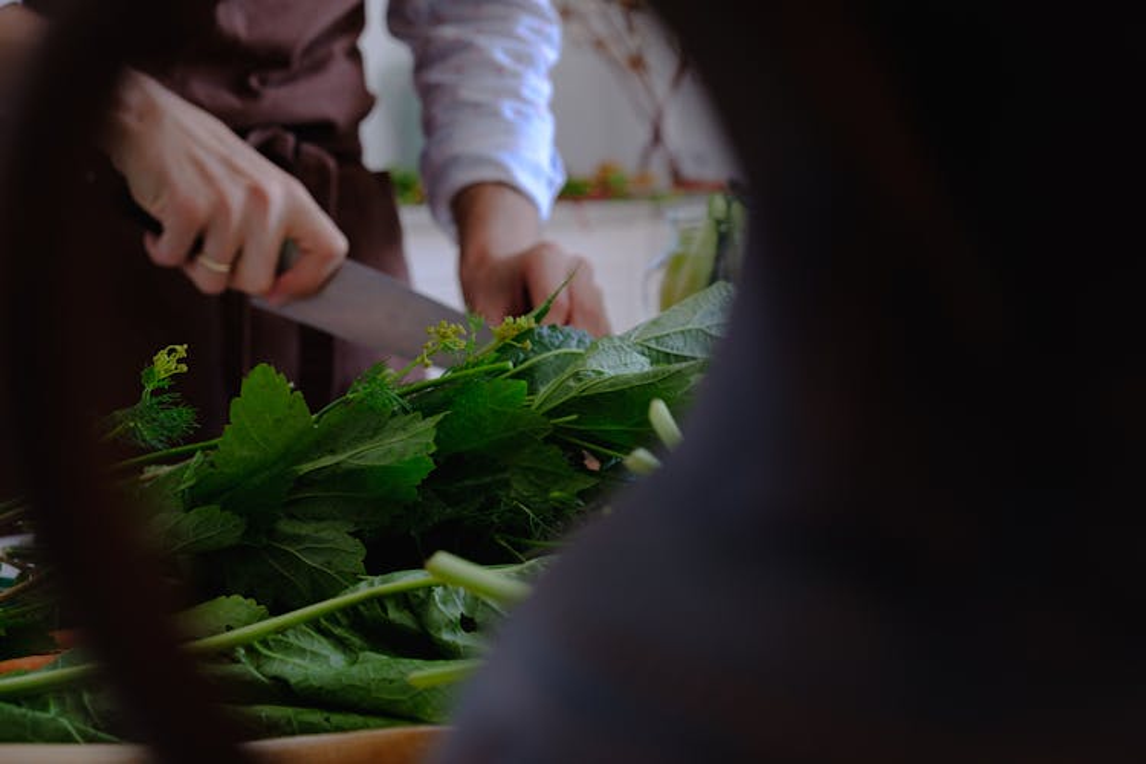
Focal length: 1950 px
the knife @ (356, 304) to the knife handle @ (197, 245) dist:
134 mm
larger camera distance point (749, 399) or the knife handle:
the knife handle
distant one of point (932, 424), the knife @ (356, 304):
the knife @ (356, 304)
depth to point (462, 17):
1596 mm
